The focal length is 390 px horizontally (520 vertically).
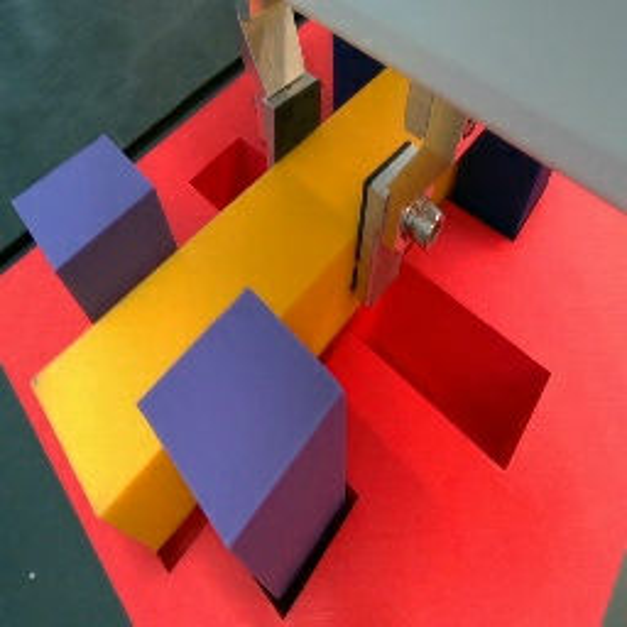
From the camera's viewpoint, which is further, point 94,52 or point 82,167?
point 94,52

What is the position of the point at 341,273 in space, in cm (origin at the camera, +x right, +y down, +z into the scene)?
(1.1, -1.0, 12.2)

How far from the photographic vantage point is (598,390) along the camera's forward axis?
0.415 feet

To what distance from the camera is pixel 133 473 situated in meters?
0.087

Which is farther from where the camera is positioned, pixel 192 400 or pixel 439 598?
pixel 439 598

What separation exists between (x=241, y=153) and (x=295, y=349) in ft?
0.495

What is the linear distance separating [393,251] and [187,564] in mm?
96

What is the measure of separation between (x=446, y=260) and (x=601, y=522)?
0.082 meters

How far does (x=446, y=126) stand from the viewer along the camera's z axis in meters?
0.093

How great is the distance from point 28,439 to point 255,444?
18.6cm

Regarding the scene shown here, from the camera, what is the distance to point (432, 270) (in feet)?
0.503

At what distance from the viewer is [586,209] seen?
160mm

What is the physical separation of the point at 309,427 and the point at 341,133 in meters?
0.098

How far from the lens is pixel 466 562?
0.108 m

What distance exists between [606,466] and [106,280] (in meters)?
0.154

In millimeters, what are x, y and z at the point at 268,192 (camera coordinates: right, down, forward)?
(-13, -31, 128)

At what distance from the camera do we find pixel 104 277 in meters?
0.106

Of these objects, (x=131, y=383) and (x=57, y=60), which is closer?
(x=131, y=383)

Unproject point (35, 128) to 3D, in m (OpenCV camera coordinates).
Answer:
(-0.183, -0.095, 0.257)

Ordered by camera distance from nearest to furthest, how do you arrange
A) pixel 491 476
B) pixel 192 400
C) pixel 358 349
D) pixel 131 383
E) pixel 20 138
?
pixel 192 400 < pixel 131 383 < pixel 491 476 < pixel 358 349 < pixel 20 138

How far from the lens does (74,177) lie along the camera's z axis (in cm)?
10.9

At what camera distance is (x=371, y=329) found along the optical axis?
0.582 ft

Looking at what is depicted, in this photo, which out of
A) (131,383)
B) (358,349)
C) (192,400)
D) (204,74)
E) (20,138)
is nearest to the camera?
(192,400)
